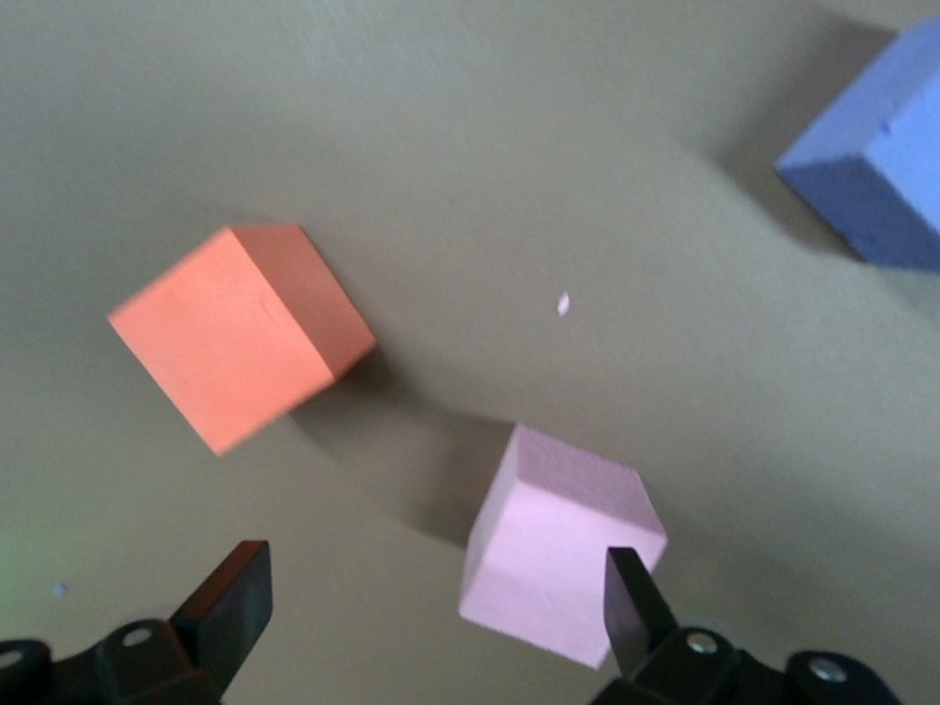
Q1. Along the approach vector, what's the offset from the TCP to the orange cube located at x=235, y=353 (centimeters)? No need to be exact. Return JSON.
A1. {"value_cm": 4}

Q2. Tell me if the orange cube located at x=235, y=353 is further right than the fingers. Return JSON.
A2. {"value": false}

